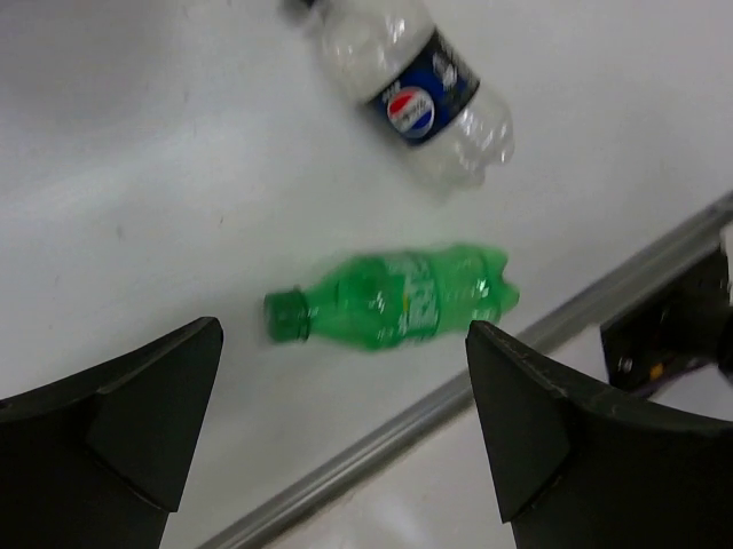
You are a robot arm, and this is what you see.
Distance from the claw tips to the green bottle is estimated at 10 centimeters.
